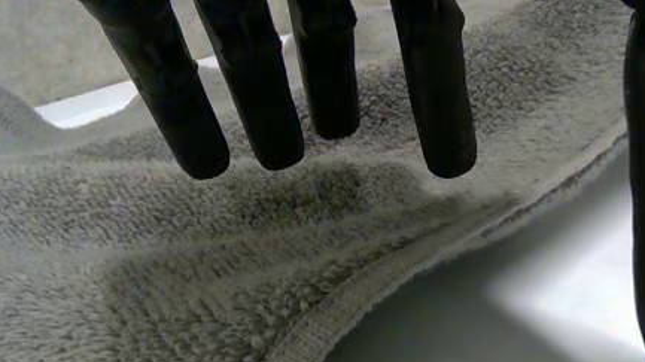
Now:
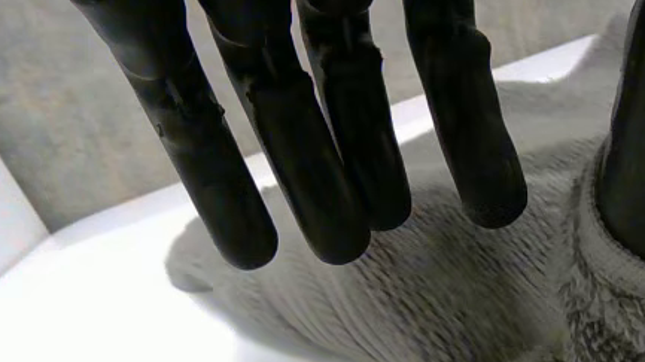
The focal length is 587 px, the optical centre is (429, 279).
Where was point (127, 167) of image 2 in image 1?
out of view
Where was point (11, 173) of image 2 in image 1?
out of view
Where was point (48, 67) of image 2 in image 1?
out of view
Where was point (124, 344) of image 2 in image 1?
out of view
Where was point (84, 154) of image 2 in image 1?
out of view
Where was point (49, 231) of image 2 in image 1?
out of view
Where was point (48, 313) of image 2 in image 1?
out of view
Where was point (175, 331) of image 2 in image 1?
out of view
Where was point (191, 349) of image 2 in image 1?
out of view
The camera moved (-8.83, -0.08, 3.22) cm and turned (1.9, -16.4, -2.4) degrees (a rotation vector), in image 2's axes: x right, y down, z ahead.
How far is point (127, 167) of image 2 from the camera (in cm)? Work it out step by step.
In image 1: out of view, so can't triangulate
Depth ≈ 63.2 cm
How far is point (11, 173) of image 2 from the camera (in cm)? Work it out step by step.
In image 1: out of view, so can't triangulate
Depth ≈ 60.8 cm
